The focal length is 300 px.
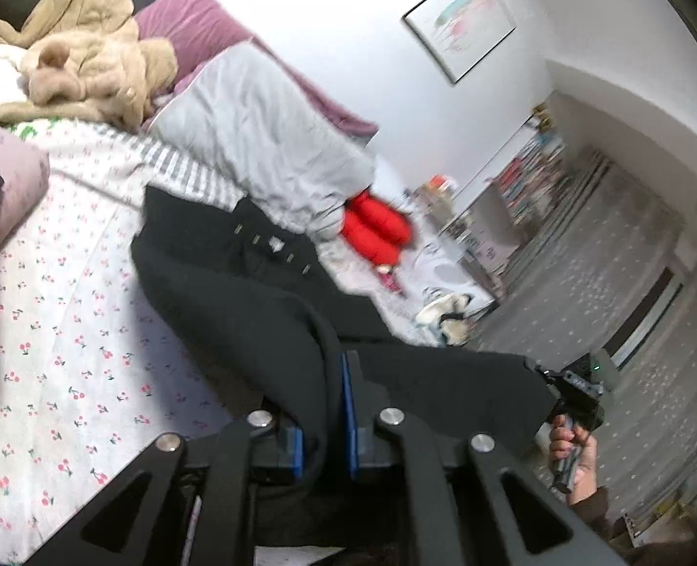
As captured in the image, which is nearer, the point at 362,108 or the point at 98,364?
the point at 98,364

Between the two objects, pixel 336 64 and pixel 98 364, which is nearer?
pixel 98 364

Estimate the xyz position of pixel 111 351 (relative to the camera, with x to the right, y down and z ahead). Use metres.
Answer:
(-0.267, 0.078, 0.252)

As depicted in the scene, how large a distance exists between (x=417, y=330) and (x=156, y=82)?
1.112 metres

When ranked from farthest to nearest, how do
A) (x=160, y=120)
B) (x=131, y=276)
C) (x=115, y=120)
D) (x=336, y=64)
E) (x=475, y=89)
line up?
1. (x=475, y=89)
2. (x=336, y=64)
3. (x=160, y=120)
4. (x=115, y=120)
5. (x=131, y=276)

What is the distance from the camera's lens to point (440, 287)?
3.999ft

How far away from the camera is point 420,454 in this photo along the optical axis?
6.5 cm

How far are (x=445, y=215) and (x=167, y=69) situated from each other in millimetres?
1488

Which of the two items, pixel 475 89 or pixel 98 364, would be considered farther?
pixel 475 89

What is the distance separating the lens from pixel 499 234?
85.18 inches

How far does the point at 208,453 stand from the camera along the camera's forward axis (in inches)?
2.54

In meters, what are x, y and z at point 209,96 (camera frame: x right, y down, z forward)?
(-0.398, -0.559, 0.683)

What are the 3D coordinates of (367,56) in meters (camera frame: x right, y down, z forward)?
(0.108, -0.998, 1.036)

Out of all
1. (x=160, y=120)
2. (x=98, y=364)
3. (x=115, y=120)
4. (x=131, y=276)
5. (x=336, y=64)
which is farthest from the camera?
(x=336, y=64)

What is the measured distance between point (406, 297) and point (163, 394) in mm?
1063

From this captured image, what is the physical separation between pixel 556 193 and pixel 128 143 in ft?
9.150

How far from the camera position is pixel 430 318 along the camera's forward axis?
108.7 centimetres

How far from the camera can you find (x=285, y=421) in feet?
0.266

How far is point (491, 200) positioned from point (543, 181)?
1.860 feet

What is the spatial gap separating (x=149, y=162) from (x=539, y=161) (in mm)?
2317

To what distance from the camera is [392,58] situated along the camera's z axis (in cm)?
106.9

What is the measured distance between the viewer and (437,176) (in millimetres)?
1613

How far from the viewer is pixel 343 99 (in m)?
1.147
